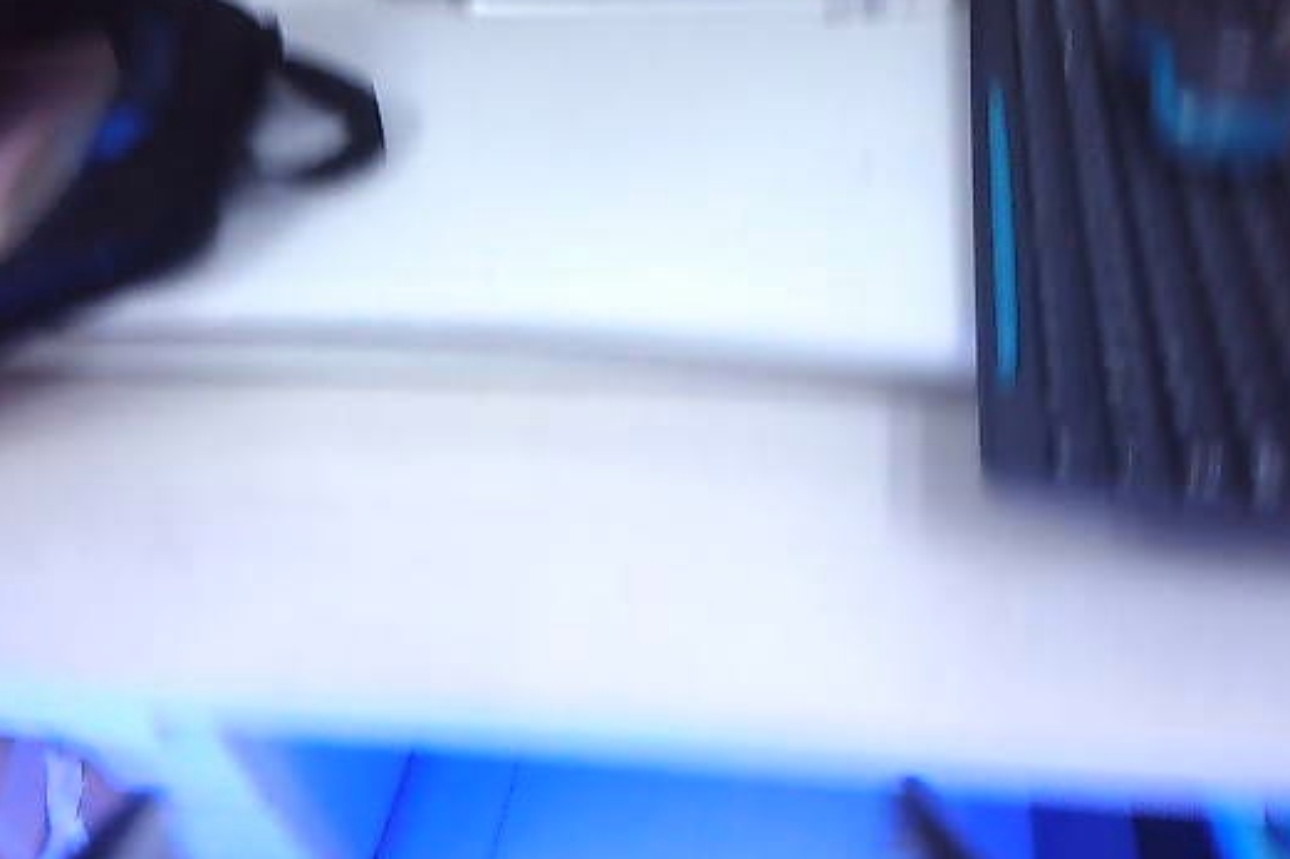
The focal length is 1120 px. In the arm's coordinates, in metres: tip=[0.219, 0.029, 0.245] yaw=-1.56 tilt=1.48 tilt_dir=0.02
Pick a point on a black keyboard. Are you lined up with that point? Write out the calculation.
Black keyboard: at (1174, 219)
Spot straight below the gripper: below the picture
Error right in the picture ≈ 0.181 m
Error up in the picture ≈ 0.317 m
Picture right, in the arm's axes = (cos(yaw), sin(yaw)) = (cos(-1.56), sin(-1.56)) = (0.011, -1.000)
Picture up, in the arm's axes = (-sin(yaw), cos(yaw)) = (1.000, 0.011)
Move = error right * picture right + error up * picture up = 0.181 * (0.011, -1.000) + 0.317 * (1.000, 0.011) = (0.319, -0.178) m
Target = tip + move = (0.219, 0.029) + (0.319, -0.178) = (0.538, -0.149) m
Length of the move = sqrt(0.319^2 + (-0.178)^2) = 0.365 m
Lined up (within 0.02 m)? 0.365 >= 0.02, so no
